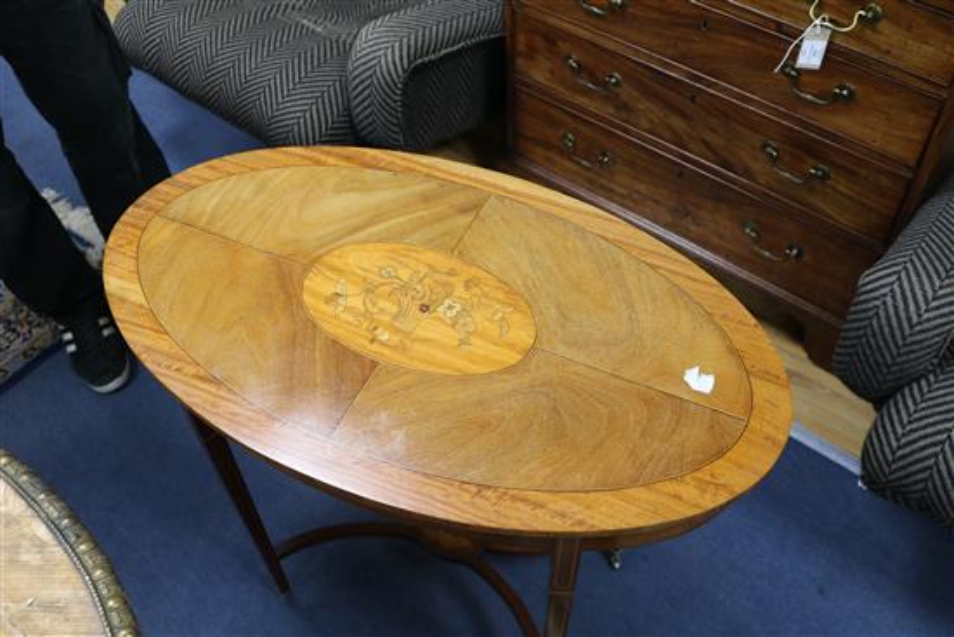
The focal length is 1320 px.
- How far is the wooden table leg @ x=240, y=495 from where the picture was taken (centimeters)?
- 197 centimeters
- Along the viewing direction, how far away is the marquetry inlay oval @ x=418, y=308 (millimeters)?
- 1801 millimeters
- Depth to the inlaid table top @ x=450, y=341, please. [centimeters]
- 176 centimeters
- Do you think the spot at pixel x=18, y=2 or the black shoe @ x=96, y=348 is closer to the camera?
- The spot at pixel x=18, y=2
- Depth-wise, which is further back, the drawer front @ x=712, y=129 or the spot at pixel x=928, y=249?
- The drawer front @ x=712, y=129
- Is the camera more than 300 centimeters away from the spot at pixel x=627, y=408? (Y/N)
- N
